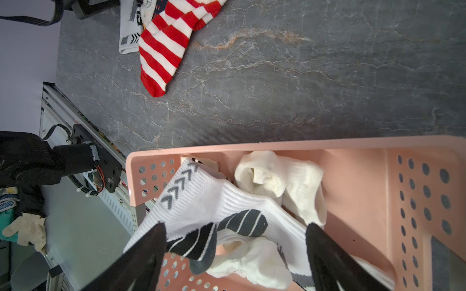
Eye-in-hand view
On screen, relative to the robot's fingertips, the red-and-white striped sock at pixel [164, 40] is higher.
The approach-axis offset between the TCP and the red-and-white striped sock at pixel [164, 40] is 21.2 centimetres.
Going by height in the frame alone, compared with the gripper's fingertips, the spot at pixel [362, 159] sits higher.
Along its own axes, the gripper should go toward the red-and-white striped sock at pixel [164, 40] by 10.5 centimetres left and 10.4 centimetres up.
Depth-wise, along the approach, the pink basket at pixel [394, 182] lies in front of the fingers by 5.9 centimetres.
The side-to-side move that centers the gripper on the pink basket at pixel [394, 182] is 14.9 centimetres right.
